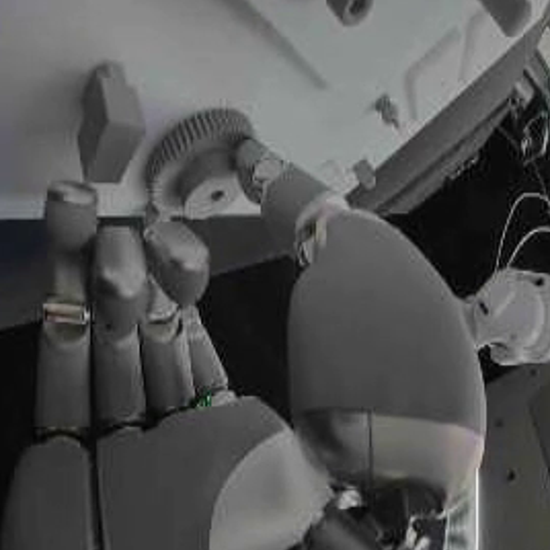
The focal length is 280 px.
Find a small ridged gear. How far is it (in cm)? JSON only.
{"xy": [212, 130], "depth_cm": 11.5}
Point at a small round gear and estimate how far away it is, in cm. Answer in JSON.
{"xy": [191, 171], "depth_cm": 12.2}
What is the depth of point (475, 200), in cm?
205.1
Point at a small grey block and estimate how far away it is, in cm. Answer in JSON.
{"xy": [111, 128], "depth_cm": 6.6}
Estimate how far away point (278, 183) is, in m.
0.098
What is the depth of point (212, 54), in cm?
9.5
